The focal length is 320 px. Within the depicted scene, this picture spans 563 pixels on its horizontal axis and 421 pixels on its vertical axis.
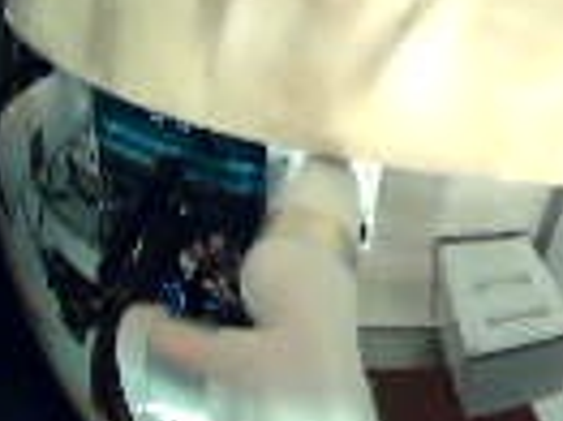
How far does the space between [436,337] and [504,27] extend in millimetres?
1666

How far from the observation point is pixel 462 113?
29.9 cm

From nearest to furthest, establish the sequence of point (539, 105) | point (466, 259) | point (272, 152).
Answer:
1. point (539, 105)
2. point (272, 152)
3. point (466, 259)

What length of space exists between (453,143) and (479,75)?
83 mm

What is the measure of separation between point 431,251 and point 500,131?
1092 millimetres

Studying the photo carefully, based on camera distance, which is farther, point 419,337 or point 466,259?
point 419,337

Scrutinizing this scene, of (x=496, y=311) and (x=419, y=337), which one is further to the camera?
(x=419, y=337)

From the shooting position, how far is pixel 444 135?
12.56 inches

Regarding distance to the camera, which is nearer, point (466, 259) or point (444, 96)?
point (444, 96)

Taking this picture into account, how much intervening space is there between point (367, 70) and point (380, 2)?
0.068 meters

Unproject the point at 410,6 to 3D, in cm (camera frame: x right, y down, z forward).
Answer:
(9.5, -18.3, 25.8)

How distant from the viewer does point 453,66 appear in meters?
0.274

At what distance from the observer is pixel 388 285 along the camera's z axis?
1466 mm

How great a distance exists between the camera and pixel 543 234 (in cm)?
108.5

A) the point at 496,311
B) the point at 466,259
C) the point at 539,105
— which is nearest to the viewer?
the point at 539,105

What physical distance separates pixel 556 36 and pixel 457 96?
12.9 cm

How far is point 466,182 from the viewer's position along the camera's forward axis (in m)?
1.065

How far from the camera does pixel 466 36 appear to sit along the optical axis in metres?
0.253

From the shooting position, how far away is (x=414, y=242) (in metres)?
1.292

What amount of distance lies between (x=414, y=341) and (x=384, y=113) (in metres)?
1.544

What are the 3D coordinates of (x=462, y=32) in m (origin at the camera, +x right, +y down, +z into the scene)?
(0.149, -0.166, 0.252)

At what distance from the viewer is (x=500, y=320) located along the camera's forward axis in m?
0.912

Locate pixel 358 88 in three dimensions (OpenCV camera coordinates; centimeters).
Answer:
(6.7, -11.6, 32.0)
